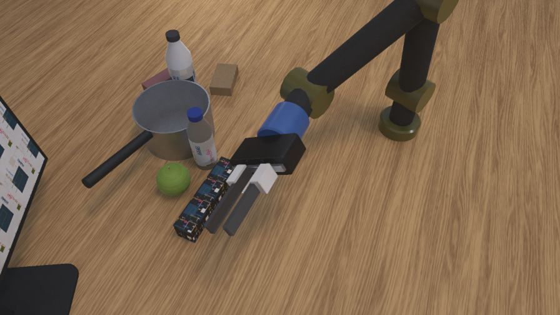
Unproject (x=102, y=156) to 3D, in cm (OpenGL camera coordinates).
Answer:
(-40.5, 0.2, -89.1)

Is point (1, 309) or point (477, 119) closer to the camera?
point (1, 309)

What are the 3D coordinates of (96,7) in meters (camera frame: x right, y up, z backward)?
(-0.607, 0.497, -1.289)

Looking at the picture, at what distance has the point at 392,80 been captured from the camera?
82.8cm

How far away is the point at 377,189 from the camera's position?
0.827 meters

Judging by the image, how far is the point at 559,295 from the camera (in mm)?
683

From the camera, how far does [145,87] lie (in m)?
0.992

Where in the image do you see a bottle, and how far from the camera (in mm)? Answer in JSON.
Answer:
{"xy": [201, 139], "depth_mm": 784}

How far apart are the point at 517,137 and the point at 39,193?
1077 mm

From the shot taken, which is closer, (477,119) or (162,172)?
(162,172)

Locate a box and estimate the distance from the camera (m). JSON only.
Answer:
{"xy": [204, 202], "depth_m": 0.759}

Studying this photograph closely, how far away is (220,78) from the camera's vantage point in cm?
101.4

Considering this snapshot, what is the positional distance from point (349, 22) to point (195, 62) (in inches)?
19.45

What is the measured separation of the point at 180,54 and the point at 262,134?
34.9cm

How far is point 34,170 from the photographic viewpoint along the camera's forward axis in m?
0.734

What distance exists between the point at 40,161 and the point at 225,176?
14.07 inches

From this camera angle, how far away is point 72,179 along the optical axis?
2.795 feet

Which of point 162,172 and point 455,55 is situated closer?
point 162,172

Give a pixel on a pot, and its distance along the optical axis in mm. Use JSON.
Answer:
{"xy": [160, 117], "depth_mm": 962}

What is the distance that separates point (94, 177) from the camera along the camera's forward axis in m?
0.706
